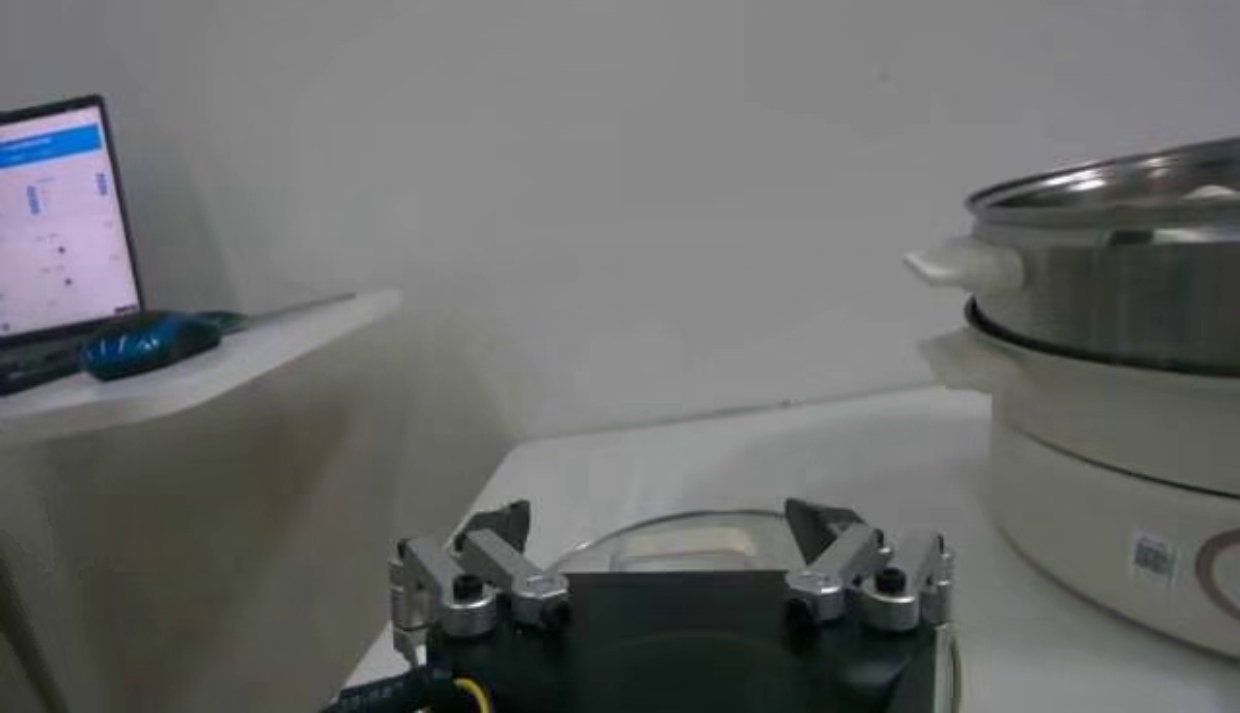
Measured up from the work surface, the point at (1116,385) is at 0.135 m.
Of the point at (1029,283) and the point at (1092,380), the point at (1092,380) is lower.
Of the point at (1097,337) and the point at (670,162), the point at (670,162) is higher.
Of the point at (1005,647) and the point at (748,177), the point at (1005,647) is lower.
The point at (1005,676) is 0.000 m above the work surface.
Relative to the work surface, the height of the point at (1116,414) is 0.119 m.
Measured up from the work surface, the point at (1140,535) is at 0.060 m.
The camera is 0.269 m above the work surface.
